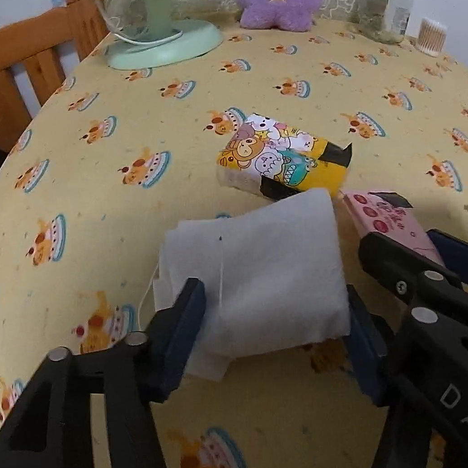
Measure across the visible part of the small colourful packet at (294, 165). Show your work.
Actual size ≈ 7.0 cm
Opposite edges: (227, 145), (342, 180)
Size in pixels = √((342 - 227)² + (180 - 145)²) = 120 px
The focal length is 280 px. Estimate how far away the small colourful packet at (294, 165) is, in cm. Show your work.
Depth = focal length × actual size / size in pixels = 280 × 7.0 / 120 = 16.3 cm
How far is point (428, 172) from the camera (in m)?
0.196
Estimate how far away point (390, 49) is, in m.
0.378
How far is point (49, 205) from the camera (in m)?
0.158
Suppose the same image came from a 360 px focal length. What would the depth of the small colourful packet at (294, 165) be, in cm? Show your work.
Depth = focal length × actual size / size in pixels = 360 × 7.0 / 120 = 21.0 cm
